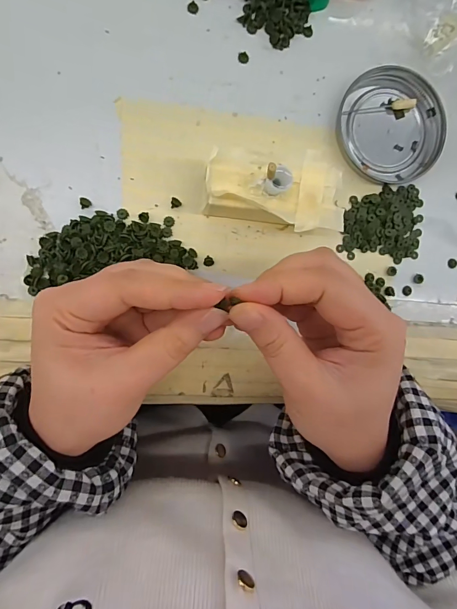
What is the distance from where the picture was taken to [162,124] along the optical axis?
0.247 m

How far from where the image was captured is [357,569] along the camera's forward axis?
0.218m

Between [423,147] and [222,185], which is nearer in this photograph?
[222,185]

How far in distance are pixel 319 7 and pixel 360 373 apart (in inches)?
9.87

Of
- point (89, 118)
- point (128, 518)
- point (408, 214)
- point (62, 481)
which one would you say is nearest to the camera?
point (62, 481)

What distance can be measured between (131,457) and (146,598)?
72 mm

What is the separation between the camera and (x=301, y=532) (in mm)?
230

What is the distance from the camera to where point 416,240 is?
0.899 feet

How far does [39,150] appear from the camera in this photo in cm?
23.7

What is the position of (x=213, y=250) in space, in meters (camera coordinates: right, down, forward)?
(-0.010, -0.037, 0.253)

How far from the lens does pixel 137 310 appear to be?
0.671 feet

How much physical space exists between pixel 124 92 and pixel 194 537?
0.279m

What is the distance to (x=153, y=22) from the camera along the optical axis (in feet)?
0.805

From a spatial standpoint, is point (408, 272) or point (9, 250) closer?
point (9, 250)

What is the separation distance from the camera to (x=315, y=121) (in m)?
0.262

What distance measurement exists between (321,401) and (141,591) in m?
0.128

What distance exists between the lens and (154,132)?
0.246 meters

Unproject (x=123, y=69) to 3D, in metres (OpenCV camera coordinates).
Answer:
(-0.069, -0.154, 0.243)

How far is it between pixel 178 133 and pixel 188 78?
37 mm

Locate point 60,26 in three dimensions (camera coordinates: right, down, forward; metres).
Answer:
(-0.107, -0.178, 0.237)

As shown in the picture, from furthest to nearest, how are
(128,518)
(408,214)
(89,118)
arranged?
(408,214) → (89,118) → (128,518)

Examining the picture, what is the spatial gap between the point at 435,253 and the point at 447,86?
119 mm

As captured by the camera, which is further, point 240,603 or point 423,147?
point 423,147
